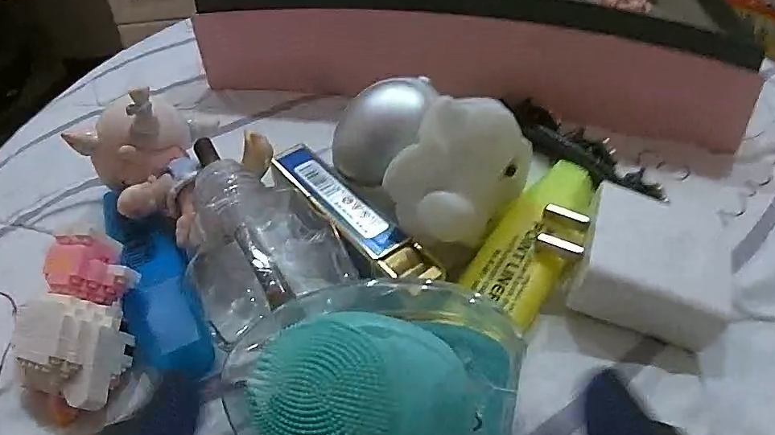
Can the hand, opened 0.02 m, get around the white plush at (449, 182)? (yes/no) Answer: No
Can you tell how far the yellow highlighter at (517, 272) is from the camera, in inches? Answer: 6 in
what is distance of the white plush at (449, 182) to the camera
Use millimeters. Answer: 142 mm
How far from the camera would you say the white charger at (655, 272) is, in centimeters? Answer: 13 cm
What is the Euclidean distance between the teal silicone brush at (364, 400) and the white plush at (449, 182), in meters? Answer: 0.07 m
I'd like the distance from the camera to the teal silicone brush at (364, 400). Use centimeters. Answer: 10 cm
